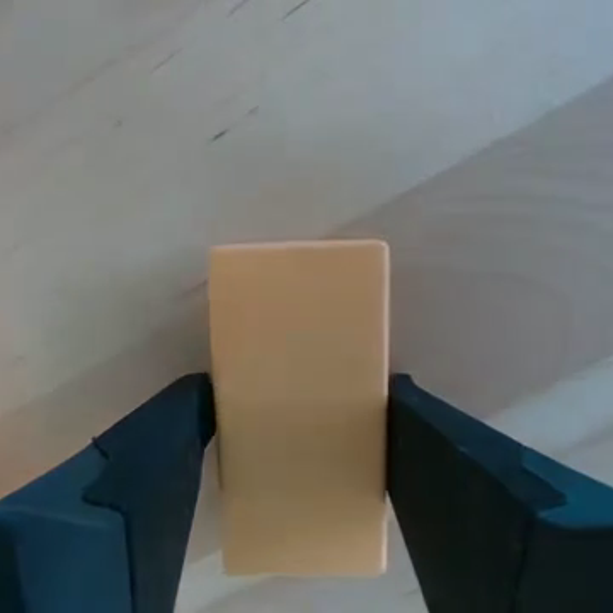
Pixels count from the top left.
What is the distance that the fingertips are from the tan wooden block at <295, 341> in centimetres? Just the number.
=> 2.2
